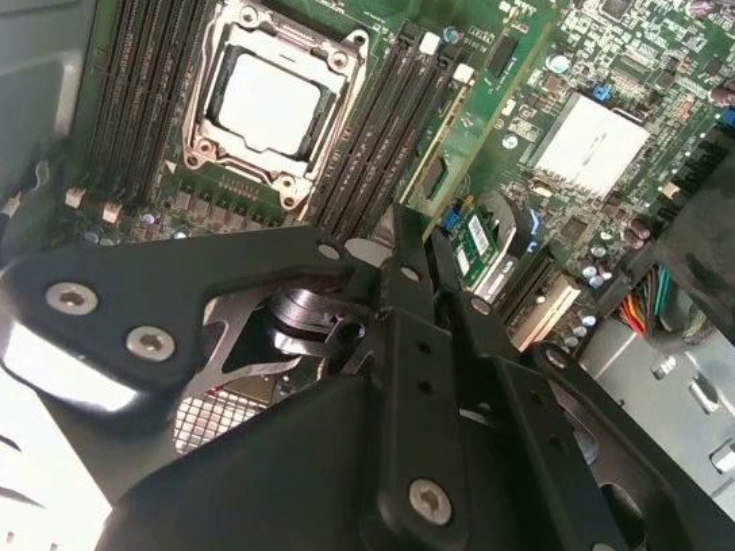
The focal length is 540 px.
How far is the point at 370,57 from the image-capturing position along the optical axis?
26.0 cm

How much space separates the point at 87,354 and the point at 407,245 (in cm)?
9.0

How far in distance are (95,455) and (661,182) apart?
306mm

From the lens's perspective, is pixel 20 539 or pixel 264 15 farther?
pixel 20 539

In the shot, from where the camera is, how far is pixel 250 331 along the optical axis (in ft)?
0.362

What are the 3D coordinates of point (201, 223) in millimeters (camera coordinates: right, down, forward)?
(-95, -30, 308)

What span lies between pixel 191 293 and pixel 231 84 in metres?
0.203

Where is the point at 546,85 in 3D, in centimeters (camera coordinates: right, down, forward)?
(8.9, -9.5, 26.3)

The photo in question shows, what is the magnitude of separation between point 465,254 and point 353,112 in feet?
0.304

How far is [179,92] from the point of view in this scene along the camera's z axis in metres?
0.270

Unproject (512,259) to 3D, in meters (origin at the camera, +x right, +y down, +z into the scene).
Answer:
(0.065, -0.007, 0.239)

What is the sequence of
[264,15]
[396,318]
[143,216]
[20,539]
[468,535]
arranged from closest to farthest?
[468,535], [396,318], [264,15], [143,216], [20,539]

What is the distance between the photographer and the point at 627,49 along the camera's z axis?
0.256 meters

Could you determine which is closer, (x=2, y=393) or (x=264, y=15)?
(x=2, y=393)

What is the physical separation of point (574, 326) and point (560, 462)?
0.272m

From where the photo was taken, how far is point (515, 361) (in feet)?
0.389

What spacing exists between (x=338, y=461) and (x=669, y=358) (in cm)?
26.4

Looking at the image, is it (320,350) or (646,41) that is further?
(646,41)

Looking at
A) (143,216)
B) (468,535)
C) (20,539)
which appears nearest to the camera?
(468,535)

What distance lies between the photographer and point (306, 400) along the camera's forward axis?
8.3 centimetres

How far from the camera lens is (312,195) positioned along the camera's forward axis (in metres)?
0.296

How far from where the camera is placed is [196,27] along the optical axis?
9.94 inches

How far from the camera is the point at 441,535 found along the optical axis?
0.205 feet
